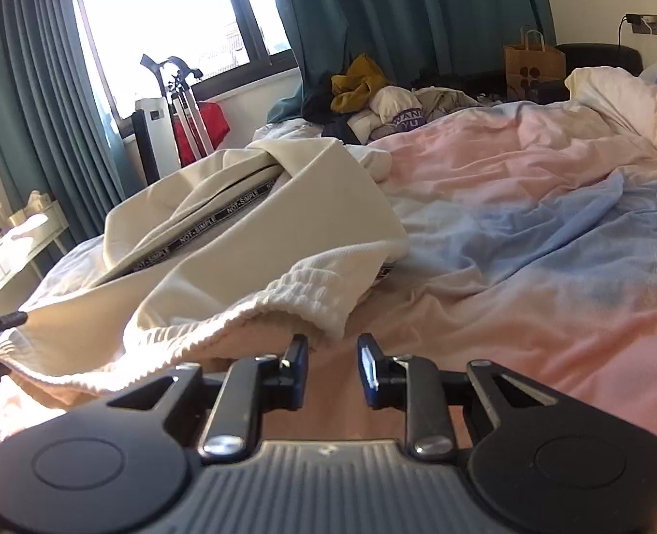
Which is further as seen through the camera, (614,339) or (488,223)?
(488,223)

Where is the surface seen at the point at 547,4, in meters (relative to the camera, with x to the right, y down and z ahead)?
(1.178, -1.406, 1.281)

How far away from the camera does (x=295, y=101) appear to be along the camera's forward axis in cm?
136.6

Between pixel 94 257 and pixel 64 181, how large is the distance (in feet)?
4.618

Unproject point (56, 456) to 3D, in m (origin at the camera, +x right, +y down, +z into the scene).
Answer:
(-0.048, 0.034, 0.043)

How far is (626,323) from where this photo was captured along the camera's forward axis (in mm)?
190

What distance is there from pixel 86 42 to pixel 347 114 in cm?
141.7

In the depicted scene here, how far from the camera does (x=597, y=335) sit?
7.57 inches

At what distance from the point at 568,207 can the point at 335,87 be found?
1.121 meters

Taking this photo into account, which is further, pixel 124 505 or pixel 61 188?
pixel 61 188

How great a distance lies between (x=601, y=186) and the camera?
0.348 metres

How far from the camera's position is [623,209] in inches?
12.10

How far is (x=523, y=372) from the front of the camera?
0.196m

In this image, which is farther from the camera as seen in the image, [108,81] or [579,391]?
[108,81]

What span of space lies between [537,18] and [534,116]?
1.568 metres

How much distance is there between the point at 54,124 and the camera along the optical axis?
135.6cm

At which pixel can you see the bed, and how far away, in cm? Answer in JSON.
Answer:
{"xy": [542, 247], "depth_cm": 29.5}

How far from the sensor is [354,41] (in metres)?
1.368
